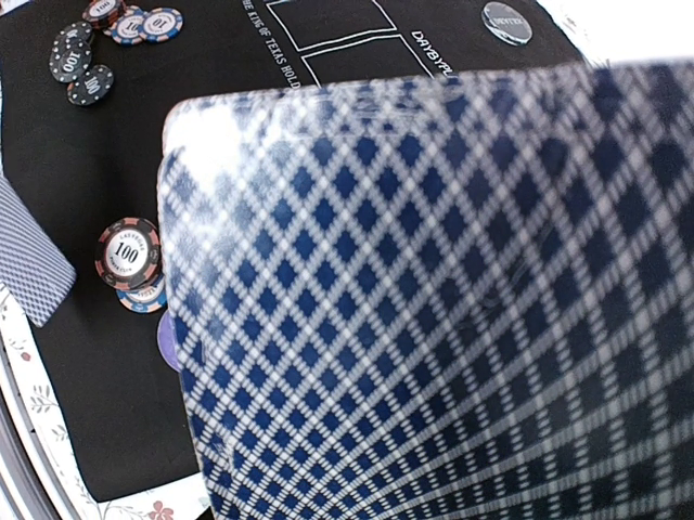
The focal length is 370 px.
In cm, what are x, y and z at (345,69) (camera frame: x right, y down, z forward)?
(-0.3, -14.5, 26.1)

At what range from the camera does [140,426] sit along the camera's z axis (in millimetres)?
179

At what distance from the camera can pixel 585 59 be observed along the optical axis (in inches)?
13.61

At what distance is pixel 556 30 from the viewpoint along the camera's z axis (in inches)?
13.53

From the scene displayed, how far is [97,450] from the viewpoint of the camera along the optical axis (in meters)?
0.17

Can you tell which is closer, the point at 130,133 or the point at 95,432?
the point at 95,432

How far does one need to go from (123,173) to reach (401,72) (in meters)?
0.22

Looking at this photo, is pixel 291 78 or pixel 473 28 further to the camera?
pixel 473 28

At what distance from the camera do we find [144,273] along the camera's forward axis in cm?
17.3

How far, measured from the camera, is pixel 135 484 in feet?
0.54

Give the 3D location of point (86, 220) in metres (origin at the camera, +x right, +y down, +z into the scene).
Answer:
(-0.172, -0.025, 0.200)

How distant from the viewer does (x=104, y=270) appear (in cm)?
16.8

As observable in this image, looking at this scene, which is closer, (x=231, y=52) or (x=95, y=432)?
(x=95, y=432)

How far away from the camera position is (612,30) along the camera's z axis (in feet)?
1.12

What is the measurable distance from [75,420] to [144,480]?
0.189 feet

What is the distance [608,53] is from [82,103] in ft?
1.97

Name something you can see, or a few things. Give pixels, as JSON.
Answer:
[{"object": "deck", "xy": [434, 303]}]

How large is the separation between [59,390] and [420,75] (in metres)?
0.35
